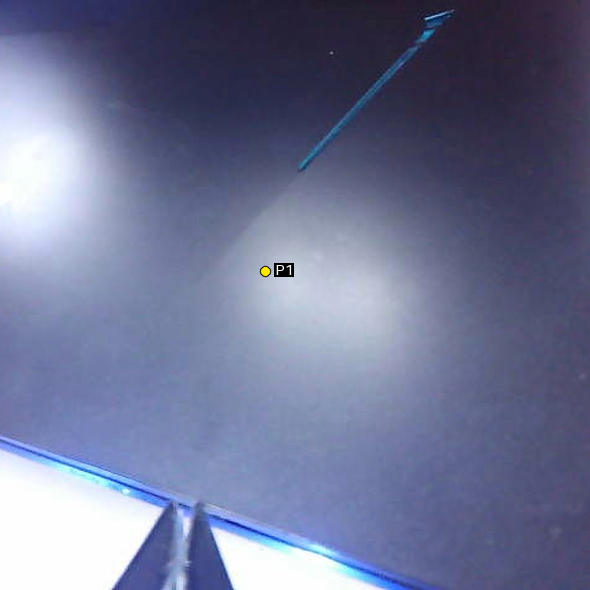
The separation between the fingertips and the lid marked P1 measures six centimetres.
